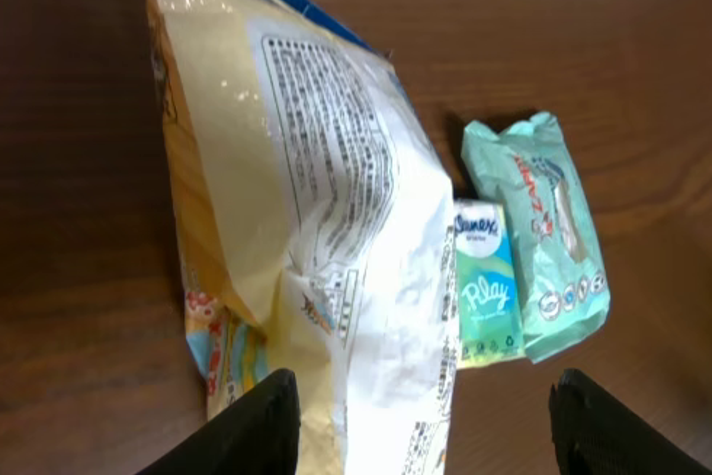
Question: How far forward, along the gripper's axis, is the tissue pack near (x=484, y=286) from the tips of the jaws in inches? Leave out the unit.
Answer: 4.1

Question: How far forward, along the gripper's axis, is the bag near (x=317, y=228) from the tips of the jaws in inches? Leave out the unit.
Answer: 2.0

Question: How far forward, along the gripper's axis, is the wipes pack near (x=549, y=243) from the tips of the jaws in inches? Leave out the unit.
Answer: 5.3

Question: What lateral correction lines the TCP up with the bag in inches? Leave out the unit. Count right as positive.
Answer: -1.2

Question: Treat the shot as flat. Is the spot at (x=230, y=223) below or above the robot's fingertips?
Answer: above

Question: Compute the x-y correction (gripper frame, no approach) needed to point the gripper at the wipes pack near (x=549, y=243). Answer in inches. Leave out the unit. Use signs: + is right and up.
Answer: [2.5, -1.4]

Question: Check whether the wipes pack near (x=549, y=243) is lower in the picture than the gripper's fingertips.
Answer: no

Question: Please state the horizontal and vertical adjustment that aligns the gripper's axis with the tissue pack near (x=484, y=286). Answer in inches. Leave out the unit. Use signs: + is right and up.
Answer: [1.1, -1.6]

